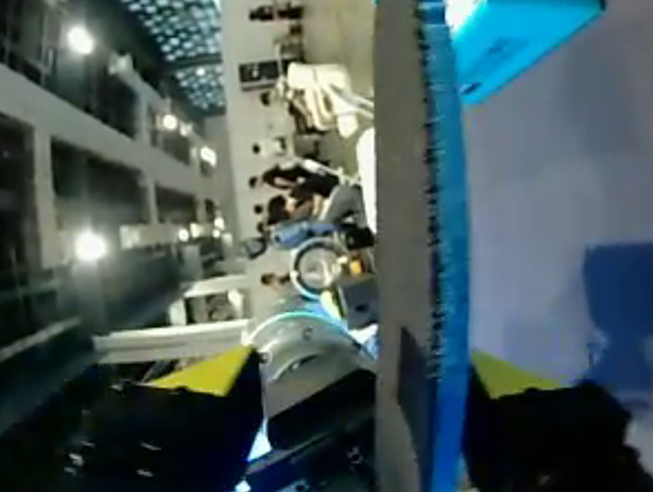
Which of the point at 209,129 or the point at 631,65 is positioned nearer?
the point at 631,65

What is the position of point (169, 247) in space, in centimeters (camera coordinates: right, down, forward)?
(-275.4, 7.3, 787.2)

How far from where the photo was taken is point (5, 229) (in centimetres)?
531.2

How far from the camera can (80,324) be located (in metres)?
6.687

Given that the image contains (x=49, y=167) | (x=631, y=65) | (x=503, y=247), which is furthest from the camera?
(x=49, y=167)

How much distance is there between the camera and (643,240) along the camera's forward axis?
0.388 meters

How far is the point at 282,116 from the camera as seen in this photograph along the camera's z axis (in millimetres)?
6995

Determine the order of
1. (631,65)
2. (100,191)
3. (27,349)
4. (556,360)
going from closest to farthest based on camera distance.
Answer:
(631,65)
(556,360)
(27,349)
(100,191)

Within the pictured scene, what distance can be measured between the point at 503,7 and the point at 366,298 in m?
2.438

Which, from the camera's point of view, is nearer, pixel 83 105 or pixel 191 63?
pixel 83 105

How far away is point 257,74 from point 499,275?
6898 mm

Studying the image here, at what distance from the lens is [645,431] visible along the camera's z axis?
40.5 cm

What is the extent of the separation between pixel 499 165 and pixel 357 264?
2.510m

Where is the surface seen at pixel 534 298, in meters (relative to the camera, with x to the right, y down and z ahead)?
(0.306, 0.085, 0.642)

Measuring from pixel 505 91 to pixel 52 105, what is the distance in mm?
7209

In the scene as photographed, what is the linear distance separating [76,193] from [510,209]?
735.1cm

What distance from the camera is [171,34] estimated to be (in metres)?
7.227

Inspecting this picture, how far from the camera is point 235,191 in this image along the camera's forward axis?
7.413 m

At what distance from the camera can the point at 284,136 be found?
276.85 inches

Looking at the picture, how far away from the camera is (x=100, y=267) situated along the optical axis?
714.6 cm

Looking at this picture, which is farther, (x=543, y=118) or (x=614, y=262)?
(x=543, y=118)

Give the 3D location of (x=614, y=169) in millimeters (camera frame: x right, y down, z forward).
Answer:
(298, -71, 413)

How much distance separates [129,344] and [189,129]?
3799 mm
